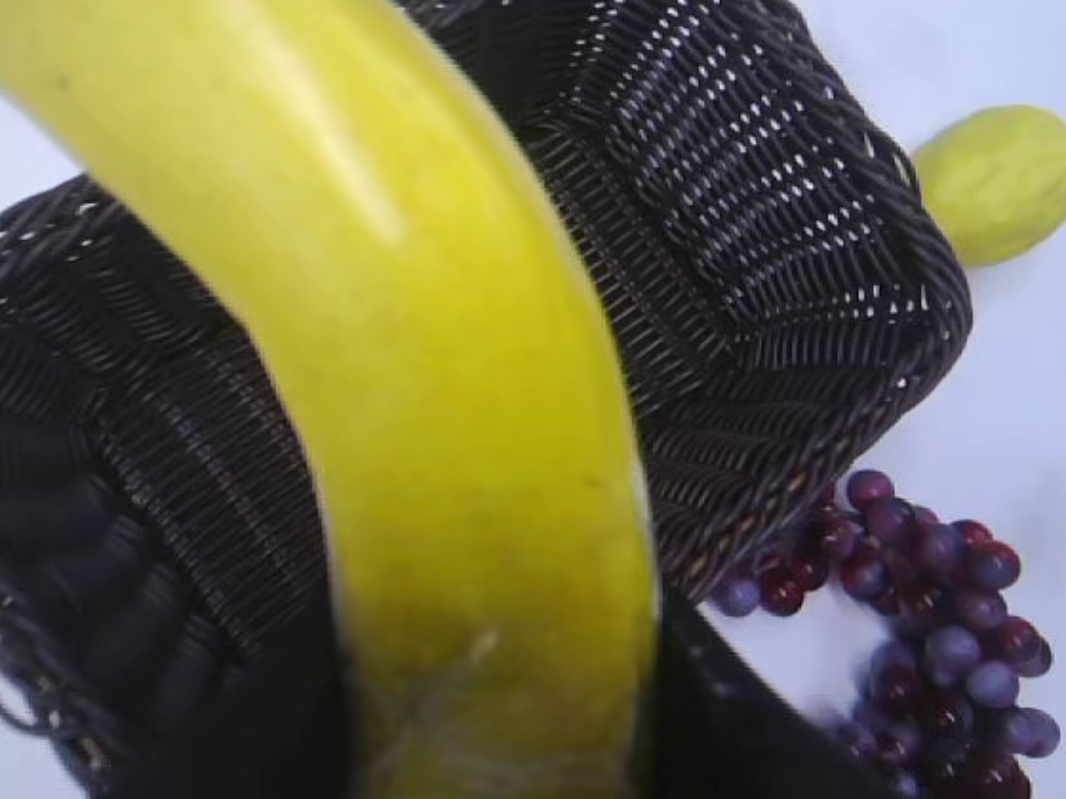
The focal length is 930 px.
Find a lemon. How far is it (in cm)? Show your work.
Location: (1002, 179)
Edge pixels: (967, 117), (1045, 239)
Size in the image = √((1045 - 967)² + (239 - 117)²) = 145 px
Real size ≈ 5.7 cm
Distance = focal length · real size / size in the image = 930 · 5.7 / 145 = 36.6 cm
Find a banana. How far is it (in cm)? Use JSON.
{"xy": [442, 415], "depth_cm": 8.4}
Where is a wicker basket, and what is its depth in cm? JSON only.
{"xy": [802, 320], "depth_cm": 35.0}
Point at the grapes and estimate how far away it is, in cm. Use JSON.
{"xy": [935, 643], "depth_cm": 36.1}
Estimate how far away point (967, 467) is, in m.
0.401
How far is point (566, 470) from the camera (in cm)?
8.5
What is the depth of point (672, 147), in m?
0.362
